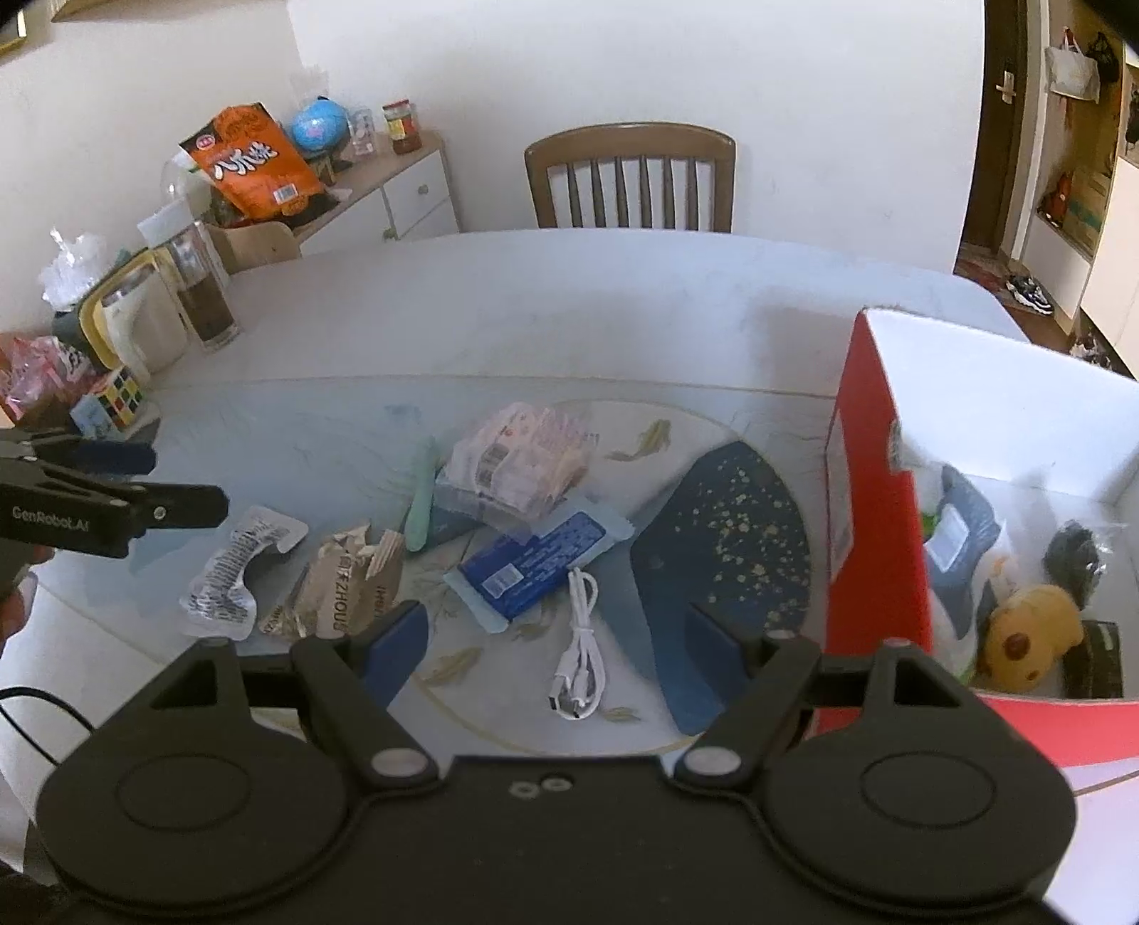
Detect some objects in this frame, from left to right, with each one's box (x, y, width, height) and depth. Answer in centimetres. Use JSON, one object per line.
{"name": "clear bottle", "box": [138, 199, 102, 153], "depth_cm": 43.4}
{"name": "clear bottle", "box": [160, 149, 53, 69], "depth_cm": 64.7}
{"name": "white plastic packet", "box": [179, 507, 129, 134], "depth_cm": 28.8}
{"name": "orange snack bag", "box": [181, 103, 154, 124], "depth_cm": 59.9}
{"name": "wooden chair", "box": [206, 222, 95, 52], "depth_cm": 71.6}
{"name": "beige foil snack package", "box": [259, 524, 147, 117], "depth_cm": 24.8}
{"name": "clear plastic package", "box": [349, 107, 28, 52], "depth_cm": 105.1}
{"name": "mint green plastic utensil", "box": [404, 438, 34, 114], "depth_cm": 31.9}
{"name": "white plastic packet", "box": [434, 403, 162, 127], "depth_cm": 29.0}
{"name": "blue snack package", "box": [443, 491, 191, 142], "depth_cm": 27.2}
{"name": "wooden chair", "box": [525, 122, 211, 111], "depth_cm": 95.1}
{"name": "white USB cable", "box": [549, 568, 58, 152], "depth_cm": 23.7}

